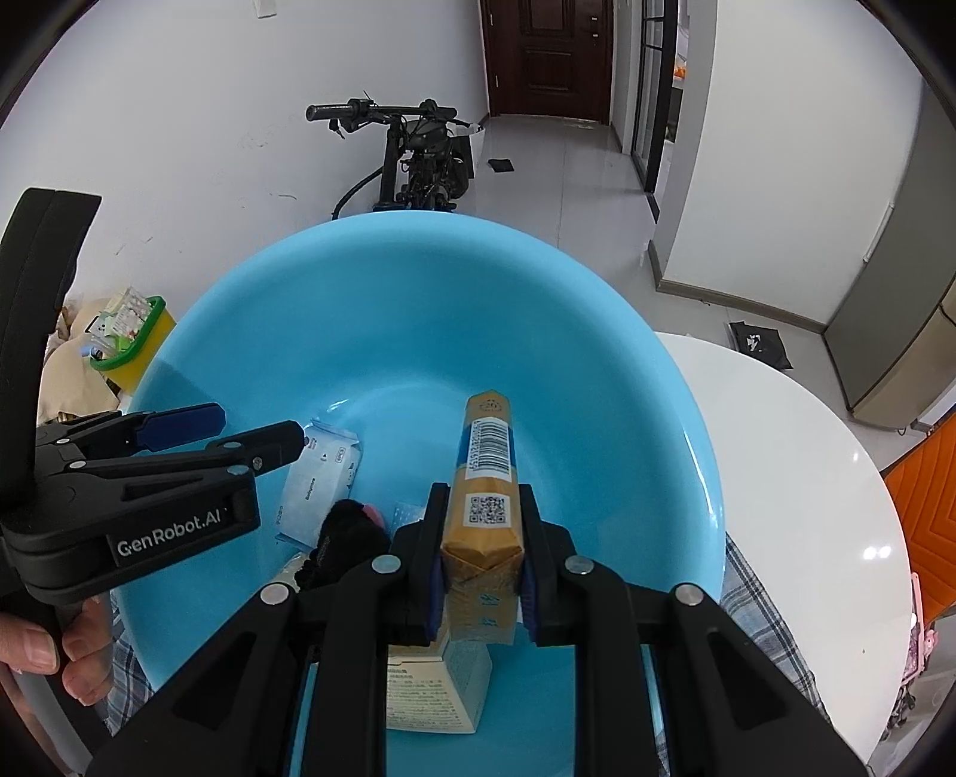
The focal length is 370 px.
Of the white box at (436, 684) and the carton at (483, 543), which lies nearer to the camera?

The carton.

Do you know how wide the carton at (483, 543) is?

1.9 cm.

